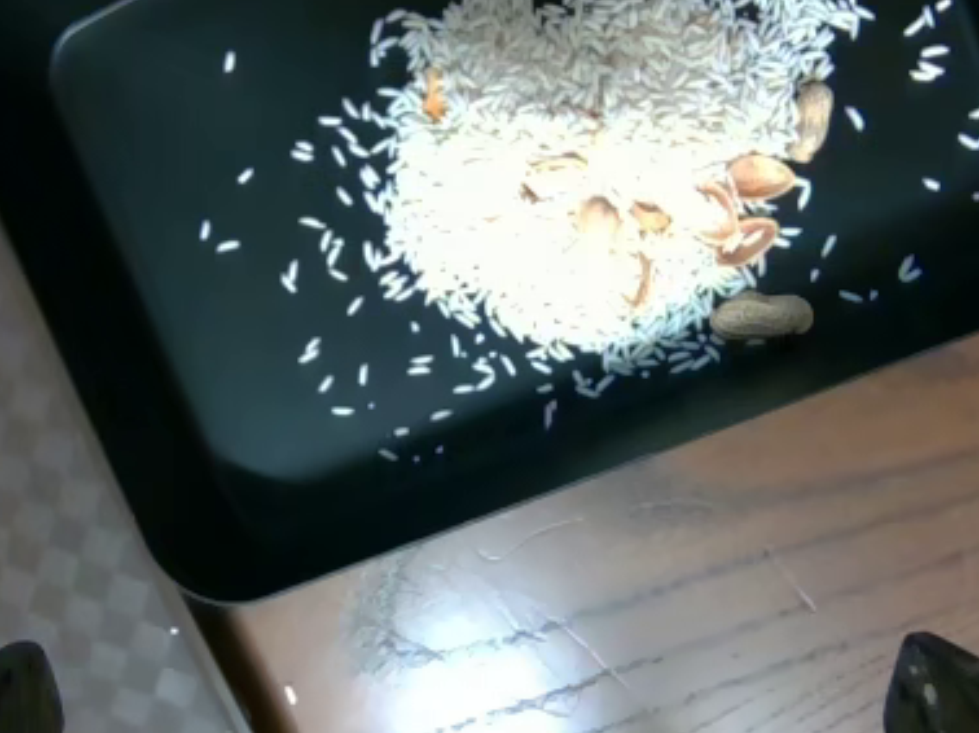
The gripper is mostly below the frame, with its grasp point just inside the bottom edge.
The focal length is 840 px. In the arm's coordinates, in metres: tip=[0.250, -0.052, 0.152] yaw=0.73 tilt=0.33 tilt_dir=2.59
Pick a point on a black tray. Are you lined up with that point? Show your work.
Black tray: pixel (81, 32)
Where the gripper would land: (508, 473)
Error right in the image ≈ -0.131 m
Error up in the image ≈ 0.128 m
Image right, in the arm's axes = (cos(yaw), sin(yaw)) = (cos(0.73), sin(0.73)) = (0.745, 0.667)
Image up, in the arm's axes = (-sin(yaw), cos(yaw)) = (-0.667, 0.745)
Move = error right × image right + error up × image up = -0.131 × (0.745, 0.667) + 0.128 × (-0.667, 0.745) = (-0.183, 0.008) m
Target = tip + move = (0.250, -0.052) + (-0.183, 0.008) = (0.067, -0.044) m
Distance to move = √((-0.183)² + 0.008²) = 0.183 m
Lined up (within 0.02 m)? 0.183 ≥ 0.02, so no
